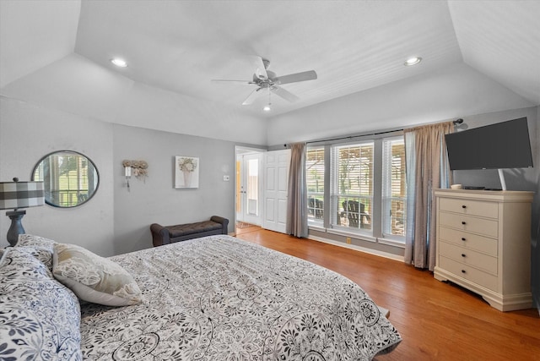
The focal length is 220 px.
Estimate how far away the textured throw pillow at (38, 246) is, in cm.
135.1
